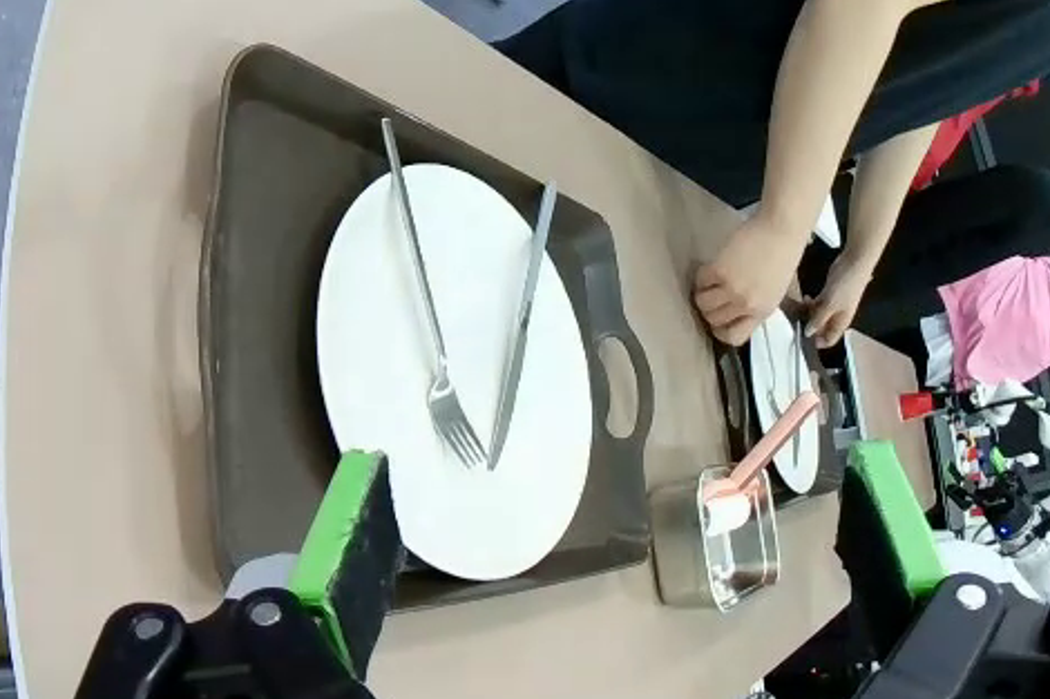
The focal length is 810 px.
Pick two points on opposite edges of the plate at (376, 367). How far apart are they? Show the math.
Actual size ≈ 25.1 cm
Edge pixels: (387, 176), (519, 572)
Apparent size = √((519 − 387)² + (572 − 176)²) = 417 px
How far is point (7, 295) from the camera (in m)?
0.263
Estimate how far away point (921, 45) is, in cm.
76.0
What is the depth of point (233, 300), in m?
0.366
